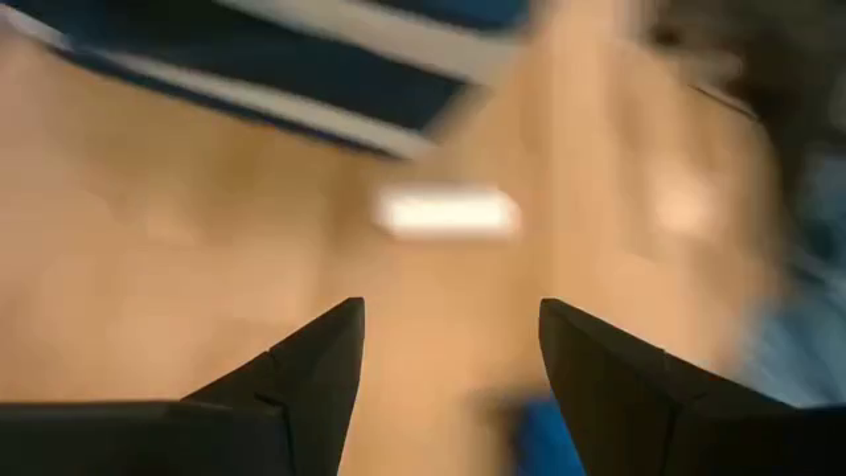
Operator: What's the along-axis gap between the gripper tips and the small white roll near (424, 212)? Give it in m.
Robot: About 0.137 m
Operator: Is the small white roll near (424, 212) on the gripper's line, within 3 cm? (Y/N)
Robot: Y
